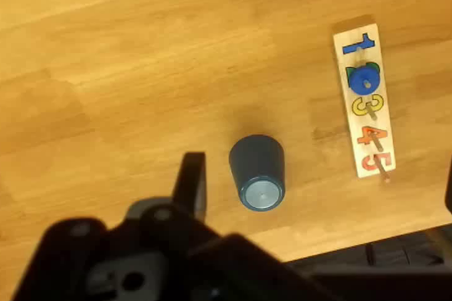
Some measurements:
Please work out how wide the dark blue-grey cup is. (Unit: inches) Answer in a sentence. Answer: That'd be about 2.7 inches.
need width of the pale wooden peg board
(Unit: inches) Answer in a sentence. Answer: I'd estimate 2.2 inches.
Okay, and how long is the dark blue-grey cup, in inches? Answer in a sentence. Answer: I'd put the dark blue-grey cup at 4.2 inches.
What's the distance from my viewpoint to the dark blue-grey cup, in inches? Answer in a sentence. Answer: I'd estimate 22.4 inches.
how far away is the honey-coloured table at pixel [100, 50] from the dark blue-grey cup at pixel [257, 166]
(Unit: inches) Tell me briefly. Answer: Best guess: 9.5 inches.
